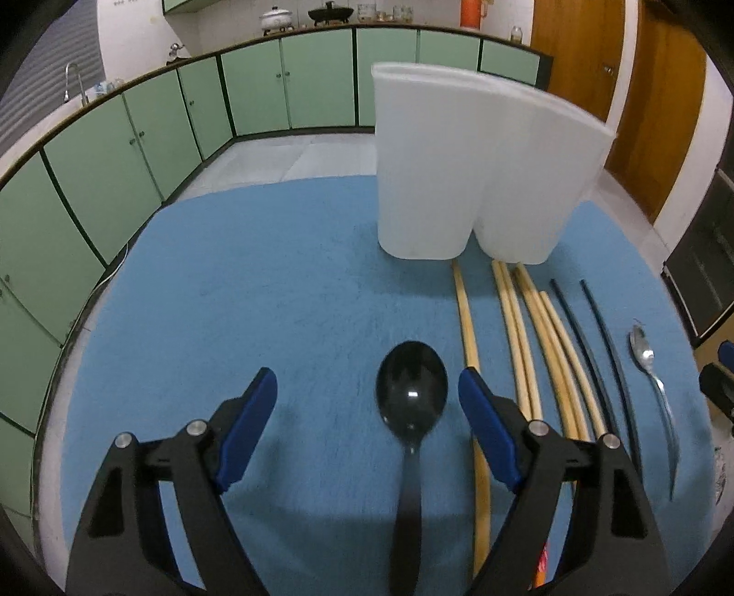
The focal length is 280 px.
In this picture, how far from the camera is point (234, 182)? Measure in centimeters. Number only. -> 129.8
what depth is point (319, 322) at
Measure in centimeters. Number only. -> 16.8
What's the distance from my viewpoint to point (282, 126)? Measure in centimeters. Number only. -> 164.9
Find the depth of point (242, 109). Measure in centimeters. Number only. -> 151.7
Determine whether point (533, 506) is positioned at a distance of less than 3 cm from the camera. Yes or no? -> No.
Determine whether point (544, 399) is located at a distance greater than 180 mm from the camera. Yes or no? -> No.
